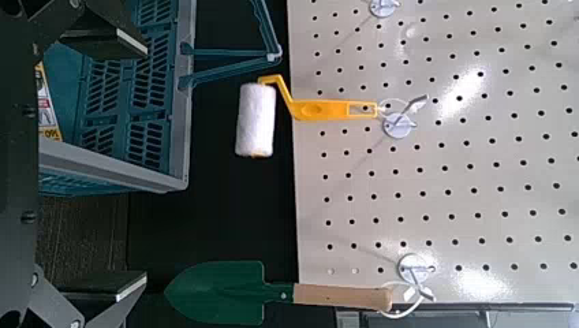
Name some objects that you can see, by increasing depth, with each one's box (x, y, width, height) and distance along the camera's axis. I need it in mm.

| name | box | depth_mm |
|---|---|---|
| green garden trowel | [165, 261, 227, 64] | 278 |
| white pegboard | [288, 0, 291, 303] | 336 |
| teal plastic crate | [40, 0, 243, 197] | 340 |

